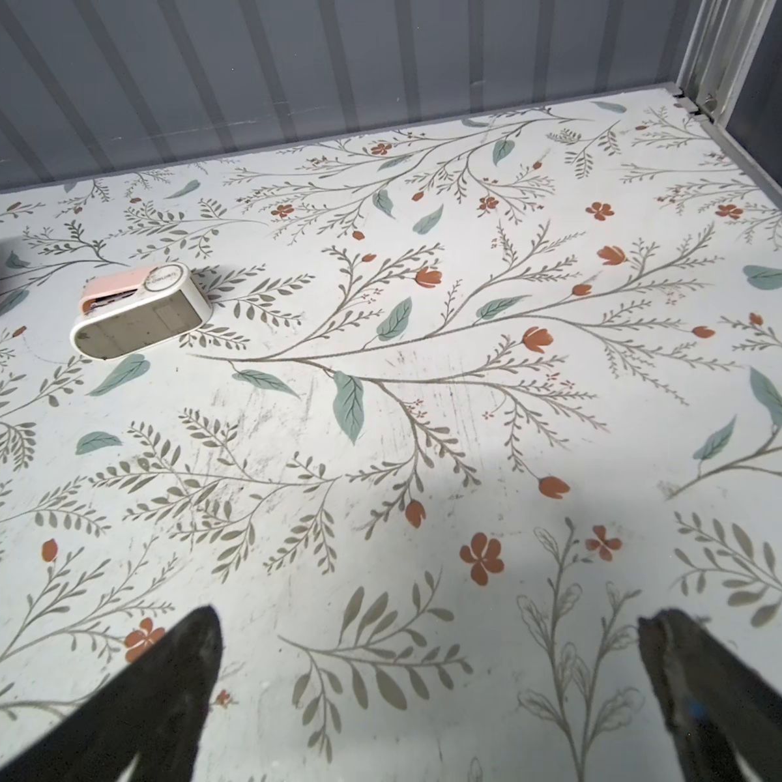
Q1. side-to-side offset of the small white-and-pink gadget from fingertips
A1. left: 15.9cm

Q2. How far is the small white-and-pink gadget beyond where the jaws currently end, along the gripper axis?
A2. roughly 15.5cm

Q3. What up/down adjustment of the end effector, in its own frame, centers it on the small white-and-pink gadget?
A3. up: 1.7cm

